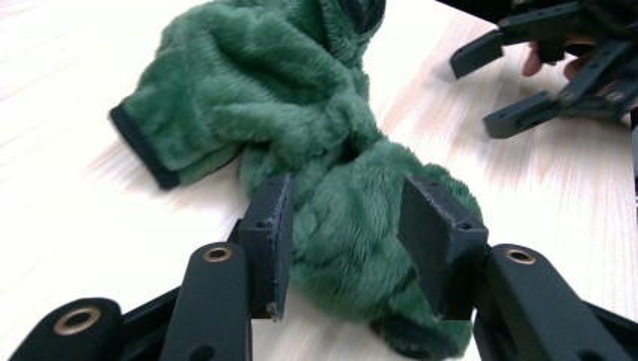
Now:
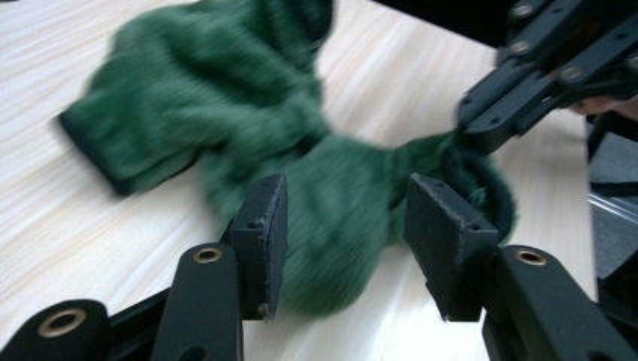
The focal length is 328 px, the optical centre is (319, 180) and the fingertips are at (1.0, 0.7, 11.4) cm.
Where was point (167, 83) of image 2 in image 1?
[216, 78]
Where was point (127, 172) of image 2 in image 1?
[175, 165]
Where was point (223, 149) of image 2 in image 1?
[268, 146]
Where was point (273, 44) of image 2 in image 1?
[320, 39]
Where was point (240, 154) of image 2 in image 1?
[285, 151]
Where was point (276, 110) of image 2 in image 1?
[322, 106]
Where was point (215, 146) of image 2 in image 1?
[261, 143]
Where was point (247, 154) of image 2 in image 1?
[292, 151]
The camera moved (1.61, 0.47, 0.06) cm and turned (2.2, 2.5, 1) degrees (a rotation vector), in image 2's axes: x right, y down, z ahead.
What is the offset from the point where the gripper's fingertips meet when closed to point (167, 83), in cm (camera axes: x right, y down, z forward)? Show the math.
In image 1: (216, 78)
Lens distortion: small
Without the rotation = (216, 78) rotated by (-2.2, -2.5, -1) degrees = (200, 92)
Disparity in x = 200 − 167 = 33 px
Pixels from centre = 200 − 319 = -119 px
Depth = (focal length × move right − pixels from centre × move ahead) / disparity = (328 × 1.61 − (-119) × 0.06) / 33 = (528.08 − (-7.14)) / 33 = 535.22 / 33 = 16.2 cm
Right of the camera = (x − centre x) × depth / focal length = (167 − 319) × 16.2 / 328 = -7.5 cm
Down from the camera = (y − centre y) × depth / focal length = (83 − 180) × 16.2 / 328 = -4.8 cm
Offset = (right, down, depth) − fingertips = (-7.5, -4.8, 16.2) − (1.0, 0.7, 11.4) = (-8.5, -5.5, 4.8) cm
Is that point where the fingertips would close? no
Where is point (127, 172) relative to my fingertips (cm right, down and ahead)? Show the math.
In image 1: (175, 165)
Lens distortion: small
Without the rotation = (175, 165) rotated by (-2.2, -2.5, -1) degrees = (158, 180)
Disparity in x = 158 − 127 = 31 px
Pixels from centre = 158 − 319 = -161 px
Depth = (focal length × move right − pixels from centre × move ahead) / disparity = (328 × 1.61 − (-161) × 0.06) / 31 = (528.08 − (-9.66)) / 31 = 537.74 / 31 = 17.3 cm
Right of the camera = (x − centre x) × depth / focal length = (127 − 319) × 17.3 / 328 = -10.1 cm
Down from the camera = (y − centre y) × depth / focal length = (172 − 180) × 17.3 / 328 = -0.4 cm
Offset = (right, down, depth) − fingertips = (-10.1, -0.4, 17.3) − (1.0, 0.7, 11.4) = (-11.1, -1.1, 5.9) cm
Is that point where the fingertips would close? no
